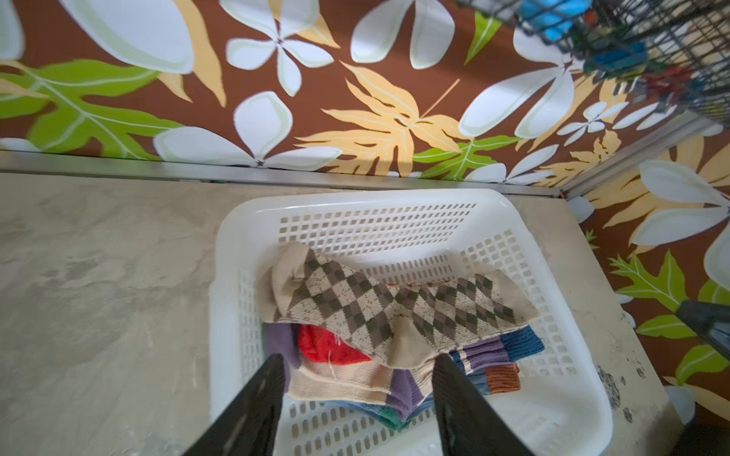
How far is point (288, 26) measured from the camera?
0.222 metres

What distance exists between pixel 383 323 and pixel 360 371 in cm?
4.7

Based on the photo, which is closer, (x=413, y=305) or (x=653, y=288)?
(x=413, y=305)

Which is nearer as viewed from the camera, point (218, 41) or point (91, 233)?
point (218, 41)

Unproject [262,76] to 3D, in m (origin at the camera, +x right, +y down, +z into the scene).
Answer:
(-0.099, -0.138, 0.256)

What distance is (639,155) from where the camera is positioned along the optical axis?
52.5 centimetres

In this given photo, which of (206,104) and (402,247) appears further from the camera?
(402,247)

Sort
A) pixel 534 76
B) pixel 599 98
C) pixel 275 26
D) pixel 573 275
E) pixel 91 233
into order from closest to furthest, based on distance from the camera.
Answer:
pixel 275 26
pixel 91 233
pixel 534 76
pixel 599 98
pixel 573 275

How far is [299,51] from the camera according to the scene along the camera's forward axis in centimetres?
24.2

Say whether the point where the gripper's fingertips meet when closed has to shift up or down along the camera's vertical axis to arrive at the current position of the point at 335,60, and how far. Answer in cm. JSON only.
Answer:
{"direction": "up", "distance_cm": 20.3}

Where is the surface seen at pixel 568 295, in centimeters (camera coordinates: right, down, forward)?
(38.0, 12.3, 47.0)

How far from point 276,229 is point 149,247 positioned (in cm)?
14.8

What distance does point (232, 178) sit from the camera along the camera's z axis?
1.107ft

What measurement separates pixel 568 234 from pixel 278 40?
63.5 centimetres

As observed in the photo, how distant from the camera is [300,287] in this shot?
0.765ft

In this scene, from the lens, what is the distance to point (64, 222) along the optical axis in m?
0.246

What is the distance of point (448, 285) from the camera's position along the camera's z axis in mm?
317

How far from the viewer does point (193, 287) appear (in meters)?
0.263

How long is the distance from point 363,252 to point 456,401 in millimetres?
263

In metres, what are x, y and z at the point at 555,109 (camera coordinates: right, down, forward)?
(0.292, -0.162, 0.387)

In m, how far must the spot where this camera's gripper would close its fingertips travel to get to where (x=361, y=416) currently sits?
0.223

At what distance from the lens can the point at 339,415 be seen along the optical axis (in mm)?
263

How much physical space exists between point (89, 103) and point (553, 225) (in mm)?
740

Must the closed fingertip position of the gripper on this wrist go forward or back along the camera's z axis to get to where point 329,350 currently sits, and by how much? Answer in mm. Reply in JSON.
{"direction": "forward", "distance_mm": 127}

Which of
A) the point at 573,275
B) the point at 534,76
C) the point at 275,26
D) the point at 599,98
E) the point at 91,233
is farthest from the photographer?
the point at 573,275

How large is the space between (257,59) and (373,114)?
0.143 m

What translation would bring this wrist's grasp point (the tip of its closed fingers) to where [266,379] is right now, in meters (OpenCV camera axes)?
(-0.029, -0.006, -0.017)
